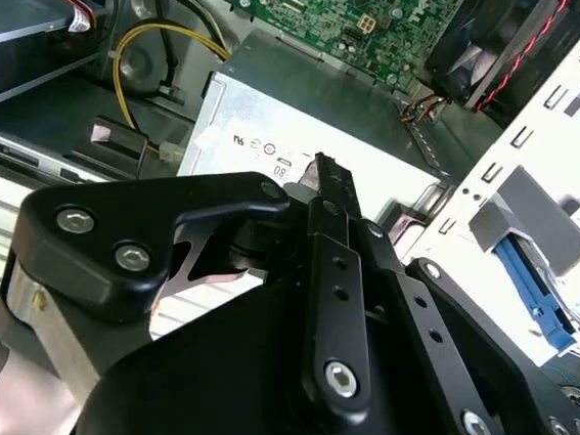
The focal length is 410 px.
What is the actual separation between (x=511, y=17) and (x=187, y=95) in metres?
0.258

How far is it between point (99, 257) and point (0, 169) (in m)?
0.199

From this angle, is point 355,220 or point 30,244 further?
point 355,220

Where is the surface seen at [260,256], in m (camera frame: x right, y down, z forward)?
(-0.008, 0.011, 0.115)

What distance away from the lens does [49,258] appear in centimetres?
7.1

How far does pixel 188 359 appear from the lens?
0.211ft

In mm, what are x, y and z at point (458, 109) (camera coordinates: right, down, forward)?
(116, -75, 273)

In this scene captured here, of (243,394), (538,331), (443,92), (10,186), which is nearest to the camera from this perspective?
(243,394)

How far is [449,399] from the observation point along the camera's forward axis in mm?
66

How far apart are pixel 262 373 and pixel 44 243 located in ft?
0.142

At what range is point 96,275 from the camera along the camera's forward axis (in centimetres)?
6.8

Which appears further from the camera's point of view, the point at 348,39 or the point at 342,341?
the point at 348,39

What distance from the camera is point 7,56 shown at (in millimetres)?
222

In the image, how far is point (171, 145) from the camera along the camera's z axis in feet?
0.968

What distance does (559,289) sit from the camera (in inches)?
12.74

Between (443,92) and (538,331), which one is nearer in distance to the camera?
(443,92)

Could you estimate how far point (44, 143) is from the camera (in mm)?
231

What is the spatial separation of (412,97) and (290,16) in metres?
0.114

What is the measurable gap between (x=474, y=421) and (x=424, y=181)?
172mm

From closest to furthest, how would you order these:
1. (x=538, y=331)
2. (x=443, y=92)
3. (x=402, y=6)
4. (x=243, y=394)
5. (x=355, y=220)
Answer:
(x=243, y=394) → (x=355, y=220) → (x=443, y=92) → (x=402, y=6) → (x=538, y=331)

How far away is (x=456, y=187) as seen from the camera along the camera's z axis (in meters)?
0.214

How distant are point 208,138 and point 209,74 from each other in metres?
0.154

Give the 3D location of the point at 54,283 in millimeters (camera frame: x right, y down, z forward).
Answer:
(-42, 12, 72)
